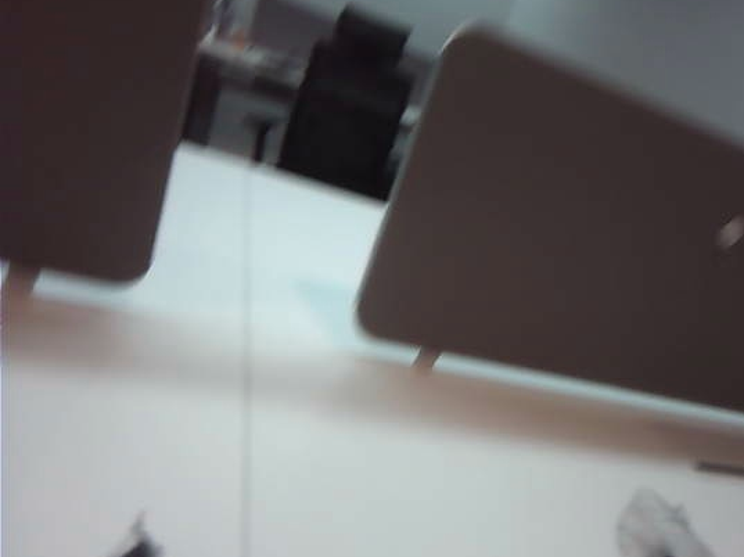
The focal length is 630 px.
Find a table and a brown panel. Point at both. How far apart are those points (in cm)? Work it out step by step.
Table: at (416, 492), depth ≈ 51.9 cm
Brown panel: at (597, 283), depth ≈ 74.3 cm
Offset in the image plane ≈ 27.2 cm
Depth offset = 74.3 − 51.9 = 22.4 cm
Straight-line distance = √(offset in the image plane² + depth offset²) = √(27.2² + 22.4²) = 35.2 cm
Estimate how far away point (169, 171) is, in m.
0.558
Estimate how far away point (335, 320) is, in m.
0.770
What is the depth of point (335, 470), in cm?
50.8
